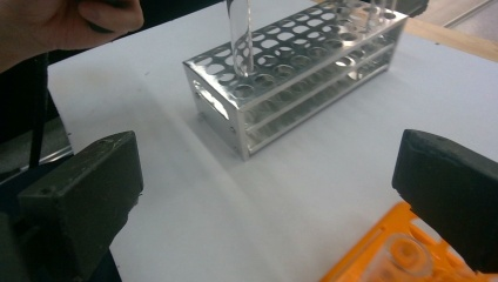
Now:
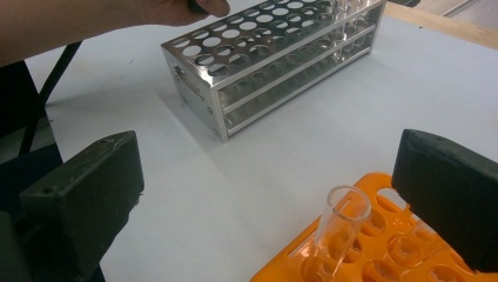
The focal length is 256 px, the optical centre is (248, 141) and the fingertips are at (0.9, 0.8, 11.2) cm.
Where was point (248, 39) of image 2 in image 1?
[269, 57]
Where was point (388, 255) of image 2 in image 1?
out of view
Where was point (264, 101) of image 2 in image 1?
[285, 120]
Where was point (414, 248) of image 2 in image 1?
out of view
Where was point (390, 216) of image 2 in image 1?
[427, 250]
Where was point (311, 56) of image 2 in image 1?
[332, 75]
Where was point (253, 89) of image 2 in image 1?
[275, 109]
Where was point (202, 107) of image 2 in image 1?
[224, 126]
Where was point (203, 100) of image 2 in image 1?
[226, 119]
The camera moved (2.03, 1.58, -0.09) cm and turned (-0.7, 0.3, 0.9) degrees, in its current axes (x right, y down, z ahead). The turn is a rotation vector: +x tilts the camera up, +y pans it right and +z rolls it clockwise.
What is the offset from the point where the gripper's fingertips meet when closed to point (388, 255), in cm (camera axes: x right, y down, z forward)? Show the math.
Same point in image 1: out of view, so can't triangulate
Depth by eye ≈ 13.7 cm
Right of the camera = (x - centre x) * depth / focal length = (388 - 248) * 13.7 / 256 = 7.5 cm
Down from the camera = (y - centre y) * depth / focal length = (255 - 141) * 13.7 / 256 = 6.1 cm
Offset = (right, down, depth) - fingertips = (7.5, 6.1, 13.7) - (0.9, 0.8, 11.2) = (6.6, 5.3, 2.5) cm
Between the fingers? no
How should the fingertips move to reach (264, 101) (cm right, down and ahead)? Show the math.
Same point in image 1: (285, 120)
Lens distortion: small
Without the rotation = (285, 120) rotated by (0.7, -0.3, -0.9) degrees = (283, 116)
Shift in x = 283 - 264 = 19 px
Pixels from centre = 283 - 248 = 35 px
Depth = (focal length * move right - pixels from centre * move ahead) / shift = (256 * 2.03 - 35 * (-0.09)) / 19 = (519.68 - (-3.15)) / 19 = 522.83 / 19 = 27.5 cm
Right of the camera = (x - centre x) * depth / focal length = (264 - 248) * 27.5 / 256 = 1.7 cm
Down from the camera = (y - centre y) * depth / focal length = (101 - 141) * 27.5 / 256 = -4.3 cm
Offset = (right, down, depth) - fingertips = (1.7, -4.3, 27.5) - (0.9, 0.8, 11.2) = (0.8, -5.1, 16.3) cm
Between the fingers? no
